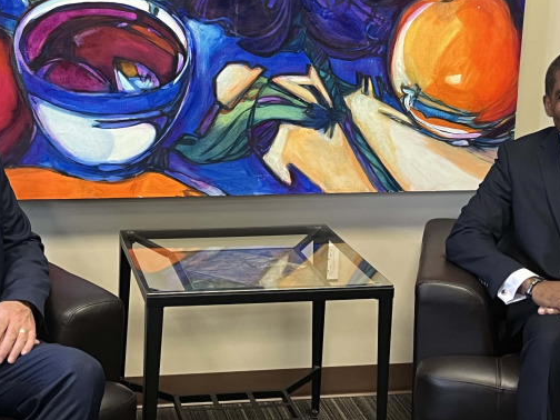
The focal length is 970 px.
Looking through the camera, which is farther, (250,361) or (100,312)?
(250,361)

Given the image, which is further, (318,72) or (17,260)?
(318,72)

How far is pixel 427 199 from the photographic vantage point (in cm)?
378

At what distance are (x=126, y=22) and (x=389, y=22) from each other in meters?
0.94

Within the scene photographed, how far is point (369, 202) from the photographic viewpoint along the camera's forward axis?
3719 millimetres

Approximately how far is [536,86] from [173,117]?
1427mm

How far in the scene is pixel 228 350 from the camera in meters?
3.72

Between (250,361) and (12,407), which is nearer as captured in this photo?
(12,407)

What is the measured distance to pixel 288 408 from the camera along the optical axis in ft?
12.0

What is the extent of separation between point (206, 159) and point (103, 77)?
1.52 ft

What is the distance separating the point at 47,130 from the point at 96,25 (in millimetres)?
395

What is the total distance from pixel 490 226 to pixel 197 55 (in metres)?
1.16

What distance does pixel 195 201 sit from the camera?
3558 mm

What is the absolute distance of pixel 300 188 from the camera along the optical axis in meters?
3.56

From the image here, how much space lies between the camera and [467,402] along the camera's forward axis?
9.47ft

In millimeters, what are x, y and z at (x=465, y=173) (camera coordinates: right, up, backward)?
(699, 137, -3707)

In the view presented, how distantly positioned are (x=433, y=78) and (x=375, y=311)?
3.07 feet

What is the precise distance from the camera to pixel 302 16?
342 centimetres

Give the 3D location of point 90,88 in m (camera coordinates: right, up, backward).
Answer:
(-0.65, 0.41, -3.29)

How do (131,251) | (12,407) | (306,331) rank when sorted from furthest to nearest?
1. (306,331)
2. (131,251)
3. (12,407)

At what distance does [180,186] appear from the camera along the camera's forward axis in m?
3.45

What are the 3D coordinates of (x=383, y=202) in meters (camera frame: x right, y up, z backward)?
(0.40, 0.03, -3.73)

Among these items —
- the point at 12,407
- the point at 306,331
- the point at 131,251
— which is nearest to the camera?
the point at 12,407
